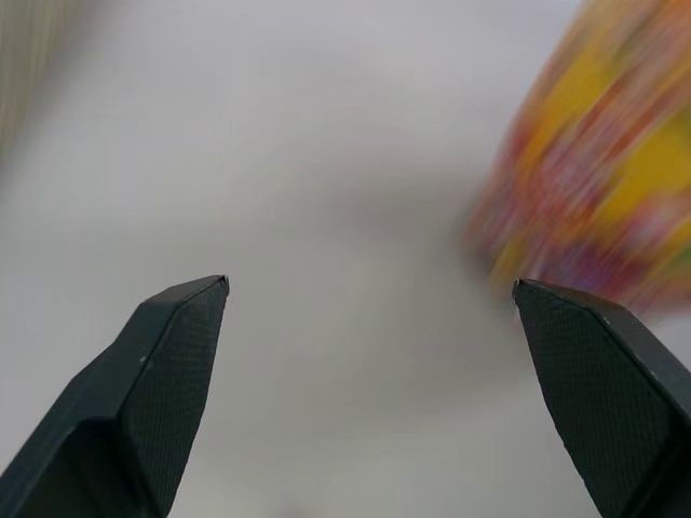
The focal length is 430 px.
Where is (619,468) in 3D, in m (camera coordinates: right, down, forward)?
(0.043, 0.033, 0.065)

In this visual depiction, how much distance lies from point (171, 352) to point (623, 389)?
71 millimetres

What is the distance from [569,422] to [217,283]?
7.6 centimetres

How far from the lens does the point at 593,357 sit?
72 millimetres

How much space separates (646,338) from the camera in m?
0.07

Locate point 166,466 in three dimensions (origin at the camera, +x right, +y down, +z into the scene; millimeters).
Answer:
(-29, 34, 68)

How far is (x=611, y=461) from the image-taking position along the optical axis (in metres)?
0.07

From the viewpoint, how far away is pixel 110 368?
61 millimetres

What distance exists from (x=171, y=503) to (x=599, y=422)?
7.3cm

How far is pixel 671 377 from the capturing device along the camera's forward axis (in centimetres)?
6.0

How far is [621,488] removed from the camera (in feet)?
0.21

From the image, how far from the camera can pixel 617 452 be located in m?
0.07

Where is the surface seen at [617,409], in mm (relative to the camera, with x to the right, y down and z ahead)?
(43, 24, 66)

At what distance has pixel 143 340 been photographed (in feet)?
0.21

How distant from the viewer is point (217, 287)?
0.302ft
